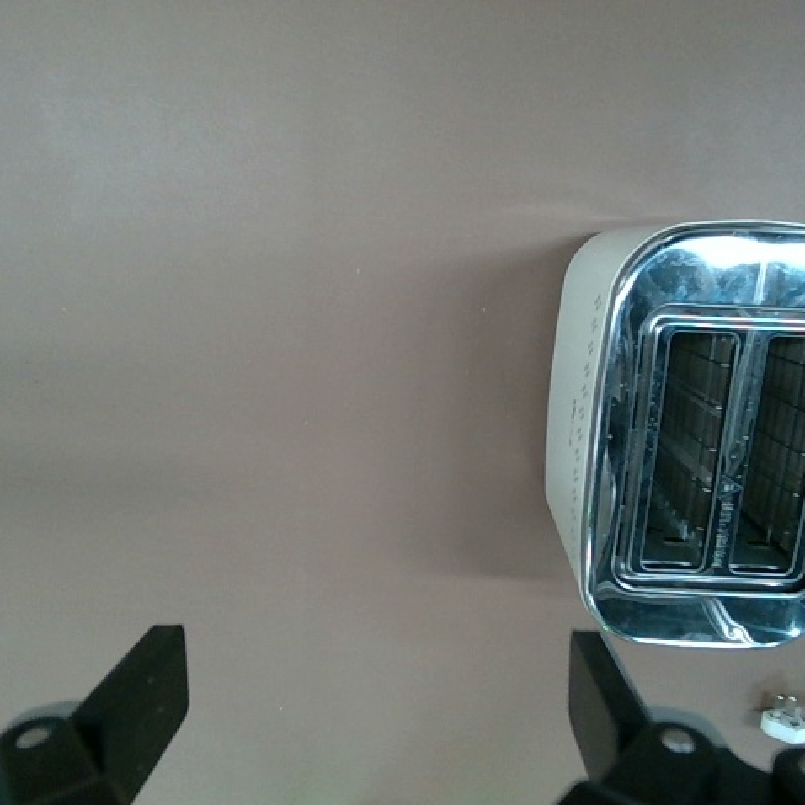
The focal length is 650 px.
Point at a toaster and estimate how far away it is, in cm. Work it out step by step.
Position in the image: (719, 346)
Edges: (689, 644), (736, 221)
Size in the image = √((736 − 689)² + (644 − 221)²) = 426 px
Actual size ≈ 24.5 cm
Distance from the camera = focal length × actual size / size in the image = 650 × 24.5 / 426 = 37.4 cm
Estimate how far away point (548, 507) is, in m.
0.56
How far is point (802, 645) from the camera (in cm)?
58.6
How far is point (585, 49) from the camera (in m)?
0.47
